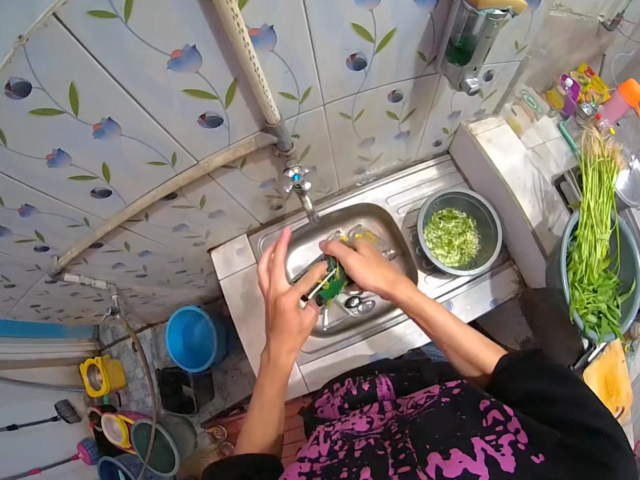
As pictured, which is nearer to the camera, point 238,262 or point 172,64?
point 172,64

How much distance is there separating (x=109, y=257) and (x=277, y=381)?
562mm

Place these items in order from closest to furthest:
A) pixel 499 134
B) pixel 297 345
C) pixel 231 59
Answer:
1. pixel 231 59
2. pixel 297 345
3. pixel 499 134

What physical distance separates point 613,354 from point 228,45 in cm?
106.2

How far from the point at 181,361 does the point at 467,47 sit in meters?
1.601

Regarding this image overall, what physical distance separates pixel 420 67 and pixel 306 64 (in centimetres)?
22.6

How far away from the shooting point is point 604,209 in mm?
412

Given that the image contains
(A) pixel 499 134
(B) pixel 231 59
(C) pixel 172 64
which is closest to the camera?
(C) pixel 172 64

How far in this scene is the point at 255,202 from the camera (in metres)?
0.723

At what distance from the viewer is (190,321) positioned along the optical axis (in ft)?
4.437

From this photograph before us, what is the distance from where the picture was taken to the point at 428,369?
1.581 ft

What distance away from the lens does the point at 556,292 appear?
1.794 ft

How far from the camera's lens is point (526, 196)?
612mm

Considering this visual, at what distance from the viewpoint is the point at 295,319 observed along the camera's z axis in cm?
40.1

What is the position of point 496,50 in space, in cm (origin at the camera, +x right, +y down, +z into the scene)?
(35.1, -40.8, 43.7)

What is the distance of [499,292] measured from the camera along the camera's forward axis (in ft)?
2.350

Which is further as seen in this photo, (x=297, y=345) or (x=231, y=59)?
(x=297, y=345)

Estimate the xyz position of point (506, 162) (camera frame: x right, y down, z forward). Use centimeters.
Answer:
(48.4, -21.7, 64.6)

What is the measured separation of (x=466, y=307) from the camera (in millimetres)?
737

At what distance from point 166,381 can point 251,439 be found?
4.017 ft

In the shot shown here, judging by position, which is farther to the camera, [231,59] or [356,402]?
[356,402]

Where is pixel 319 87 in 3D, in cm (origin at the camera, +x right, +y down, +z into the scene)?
(-0.6, -25.2, 44.1)

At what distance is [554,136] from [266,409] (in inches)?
56.18
